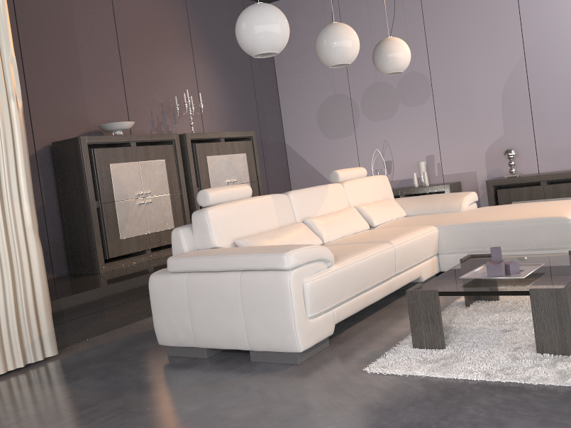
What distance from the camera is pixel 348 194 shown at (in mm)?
4736

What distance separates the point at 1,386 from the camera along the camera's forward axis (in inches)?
130

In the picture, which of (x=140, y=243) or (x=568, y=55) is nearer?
(x=140, y=243)

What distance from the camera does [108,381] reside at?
3108 mm

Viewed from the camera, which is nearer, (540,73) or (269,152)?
(540,73)

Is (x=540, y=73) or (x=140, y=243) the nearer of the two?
(x=140, y=243)

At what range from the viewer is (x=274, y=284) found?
9.55 ft

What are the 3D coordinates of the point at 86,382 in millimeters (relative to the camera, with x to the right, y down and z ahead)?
(-973, 821, 3150)

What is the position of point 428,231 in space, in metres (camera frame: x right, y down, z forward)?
(0.96, 0.12, 4.18)

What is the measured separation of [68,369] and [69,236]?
6.21 ft

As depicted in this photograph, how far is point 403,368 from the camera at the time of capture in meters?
2.63

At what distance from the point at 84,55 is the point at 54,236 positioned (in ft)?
5.20

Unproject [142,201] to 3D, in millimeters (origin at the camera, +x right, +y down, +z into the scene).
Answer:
(-1189, -103, 5301)

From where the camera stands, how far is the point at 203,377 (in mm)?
2946

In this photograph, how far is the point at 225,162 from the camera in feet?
20.5

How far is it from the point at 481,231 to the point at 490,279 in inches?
51.9

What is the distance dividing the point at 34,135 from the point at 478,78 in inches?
169

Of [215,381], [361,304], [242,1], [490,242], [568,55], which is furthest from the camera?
[242,1]

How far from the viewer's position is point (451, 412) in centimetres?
215

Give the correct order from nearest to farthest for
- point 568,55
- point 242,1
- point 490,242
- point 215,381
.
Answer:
point 215,381, point 490,242, point 568,55, point 242,1

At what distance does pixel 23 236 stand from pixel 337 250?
1.78 metres

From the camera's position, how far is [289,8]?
7578 millimetres

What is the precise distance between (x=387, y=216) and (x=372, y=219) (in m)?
0.22
